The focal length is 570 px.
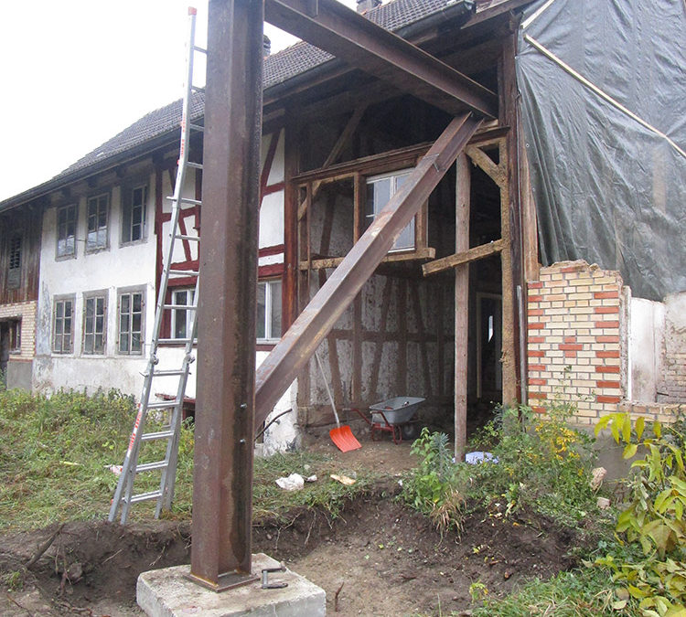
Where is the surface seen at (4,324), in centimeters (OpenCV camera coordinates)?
(-995, 46, 1680)

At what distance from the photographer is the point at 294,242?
28.3ft

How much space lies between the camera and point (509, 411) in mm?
5512

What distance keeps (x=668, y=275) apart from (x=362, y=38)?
5384mm

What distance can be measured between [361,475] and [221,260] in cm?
391

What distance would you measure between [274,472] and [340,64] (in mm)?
4910

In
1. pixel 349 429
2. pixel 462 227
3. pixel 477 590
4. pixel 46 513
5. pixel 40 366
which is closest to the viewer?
pixel 477 590

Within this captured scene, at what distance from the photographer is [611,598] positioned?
332 centimetres

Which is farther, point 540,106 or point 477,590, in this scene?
point 540,106

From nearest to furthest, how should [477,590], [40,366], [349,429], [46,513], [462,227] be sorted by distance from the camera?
1. [477,590]
2. [46,513]
3. [462,227]
4. [349,429]
5. [40,366]

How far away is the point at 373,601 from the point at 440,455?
1.47 metres

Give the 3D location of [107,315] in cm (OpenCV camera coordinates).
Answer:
(-508, 16, 1234)

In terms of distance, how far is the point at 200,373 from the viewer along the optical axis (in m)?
3.18

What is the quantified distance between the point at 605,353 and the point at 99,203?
11.4 m

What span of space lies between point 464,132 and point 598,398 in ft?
9.66

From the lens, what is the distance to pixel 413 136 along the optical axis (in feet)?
32.1

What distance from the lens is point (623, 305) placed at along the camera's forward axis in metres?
5.52

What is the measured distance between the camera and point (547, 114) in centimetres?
609

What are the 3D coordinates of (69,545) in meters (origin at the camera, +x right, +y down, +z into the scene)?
(-2.09, 1.82, 4.39)

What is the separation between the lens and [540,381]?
5824mm

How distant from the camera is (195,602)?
2.94 metres

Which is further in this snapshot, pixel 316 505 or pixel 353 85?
pixel 353 85

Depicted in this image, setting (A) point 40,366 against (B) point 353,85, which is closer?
(B) point 353,85
